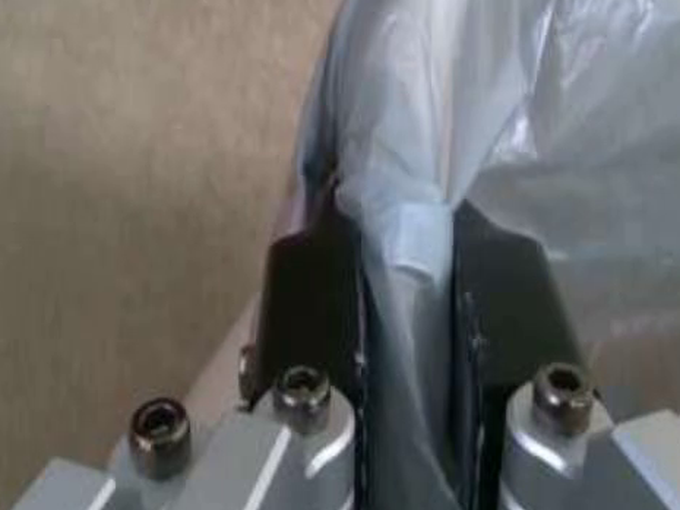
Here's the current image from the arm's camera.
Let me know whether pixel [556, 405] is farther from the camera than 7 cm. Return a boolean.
true
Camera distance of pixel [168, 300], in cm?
I'd say 35.5 cm.
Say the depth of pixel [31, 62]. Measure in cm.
About 35.0 cm.
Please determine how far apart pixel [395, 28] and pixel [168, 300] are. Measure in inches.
Straight line: 10.2 in.
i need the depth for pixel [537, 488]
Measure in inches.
Close to 3.4 in.
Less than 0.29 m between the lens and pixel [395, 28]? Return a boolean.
true
